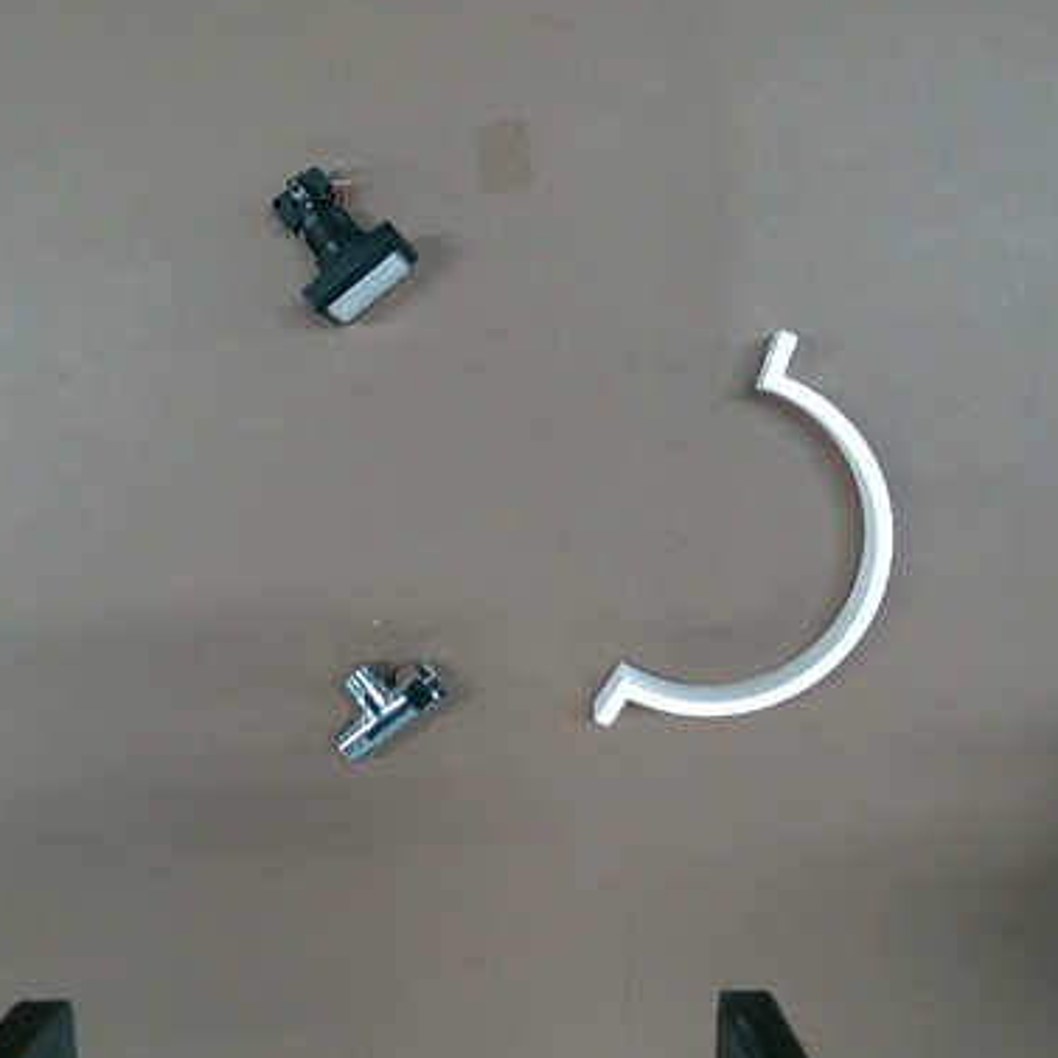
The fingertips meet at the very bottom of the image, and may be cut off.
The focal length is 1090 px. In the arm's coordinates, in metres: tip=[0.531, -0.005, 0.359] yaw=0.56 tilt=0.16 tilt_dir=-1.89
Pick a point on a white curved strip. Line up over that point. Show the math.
White curved strip: pixel (627, 688)
Going straight down, the gripper lands at: (541, 598)
Offset right in the image ≈ 0.040 m
Offset up in the image ≈ -0.038 m
Image right, in the arm's axes = (cos(yaw), sin(yaw)) = (cos(0.56), sin(0.56)) = (0.847, 0.531)
Image up, in the arm's axes = (-sin(yaw), cos(yaw)) = (-0.531, 0.847)
Move = offset right × image right + offset up × image up = 0.040 × (0.847, 0.531) + (-0.038) × (-0.531, 0.847) = (0.054, -0.011) m
Target = tip + move = (0.531, -0.005) + (0.054, -0.011) = (0.585, -0.016) m
Distance to move = √(0.054² + (-0.011)²) = 0.055 m
Already lined up (within 0.02 m)? 0.055 ≥ 0.02, so no
